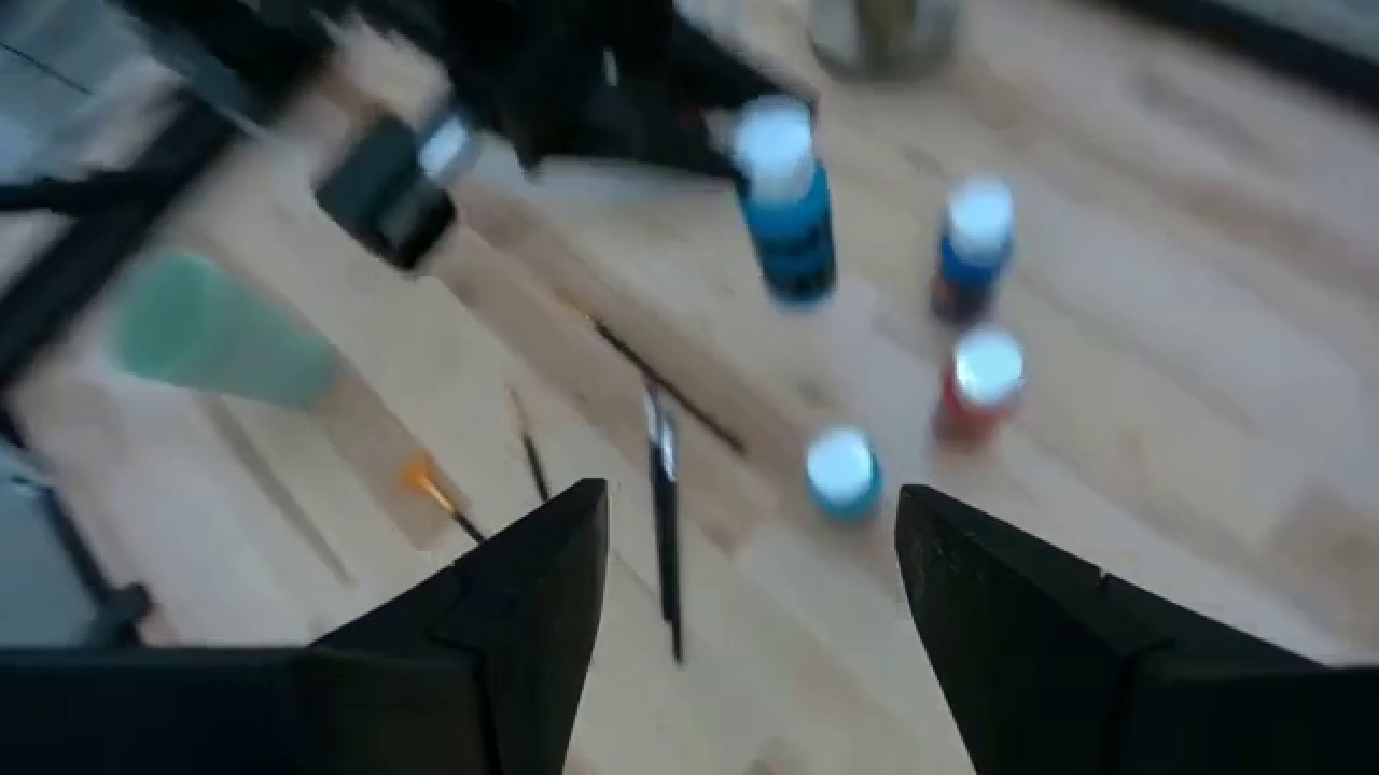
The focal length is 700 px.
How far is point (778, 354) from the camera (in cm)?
41.9
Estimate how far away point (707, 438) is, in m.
0.42
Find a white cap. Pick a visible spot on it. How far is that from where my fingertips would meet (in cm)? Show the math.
Where the fingertips would meet: at (759, 509), depth ≈ 10.9 cm
White cap: at (979, 201), depth ≈ 30.9 cm
Ahead = object depth - fingertip depth = 30.9 - 10.9 = 20.0 cm
Right of the fingertips ≈ 11.7 cm
Down from the fingertips ≈ -10.3 cm
Distance = √(ahead² + right² + down²) = √(20.0² + 11.7² + (-10.3)²) = 25.4 cm
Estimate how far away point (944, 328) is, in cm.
39.8
